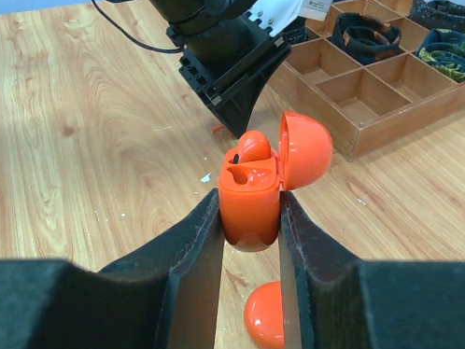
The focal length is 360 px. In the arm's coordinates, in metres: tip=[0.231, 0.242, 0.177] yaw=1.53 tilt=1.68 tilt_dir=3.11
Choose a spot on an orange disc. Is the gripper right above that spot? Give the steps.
Orange disc: pixel (263, 312)
Where the gripper would land: (252, 199)
Offset right in the picture ≈ 0.017 m
Offset up in the picture ≈ 0.015 m (as if seen from straight overhead; perspective puts the point's pixel below the landing spot)
Picture right, in the arm's axes = (cos(yaw), sin(yaw)) = (cos(1.53), sin(1.53)) = (0.041, 0.999)
Picture up, in the arm's axes = (-sin(yaw), cos(yaw)) = (-0.999, 0.041)
Move = offset right * picture right + offset up * picture up = 0.017 * (0.041, 0.999) + 0.015 * (-0.999, 0.041) = (-0.014, 0.018) m
New position = tip + move = (0.231, 0.242) + (-0.014, 0.018) = (0.217, 0.260) m
Length of the move = sqrt((-0.014)^2 + 0.018^2) = 0.023 m
Lined up (within 0.02 m)? 0.023 >= 0.02, so no
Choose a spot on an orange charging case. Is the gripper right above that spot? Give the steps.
Orange charging case: pixel (255, 174)
Where the gripper would land: (252, 199)
Offset right in the picture ≈ -0.001 m
Offset up in the picture ≈ -0.011 m (as if seen from straight overhead; perspective puts the point's pixel above the landing spot)
Picture right, in the arm's axes = (cos(yaw), sin(yaw)) = (cos(1.53), sin(1.53)) = (0.041, 0.999)
Picture up, in the arm's axes = (-sin(yaw), cos(yaw)) = (-0.999, 0.041)
Move = offset right * picture right + offset up * picture up = -0.001 * (0.041, 0.999) + (-0.011) * (-0.999, 0.041) = (0.011, -0.001) m
New position = tip + move = (0.231, 0.242) + (0.011, -0.001) = (0.242, 0.241) m
Length of the move = sqrt(0.011^2 + (-0.001)^2) = 0.011 m
Lined up (within 0.02 m)? 0.011 < 0.02, so yes
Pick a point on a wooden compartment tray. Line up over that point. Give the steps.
Wooden compartment tray: pixel (373, 104)
Where the gripper would land: (252, 199)
Offset right in the picture ≈ 0.156 m
Offset up in the picture ≈ 0.285 m
Picture right, in the arm's axes = (cos(yaw), sin(yaw)) = (cos(1.53), sin(1.53)) = (0.041, 0.999)
Picture up, in the arm's axes = (-sin(yaw), cos(yaw)) = (-0.999, 0.041)
Move = offset right * picture right + offset up * picture up = 0.156 * (0.041, 0.999) + 0.285 * (-0.999, 0.041) = (-0.278, 0.168) m
New position = tip + move = (0.231, 0.242) + (-0.278, 0.168) = (-0.047, 0.410) m
Length of the move = sqrt((-0.278)^2 + 0.168^2) = 0.325 m
Lined up before moving (within 0.02 m)? 0.325 >= 0.02, so no
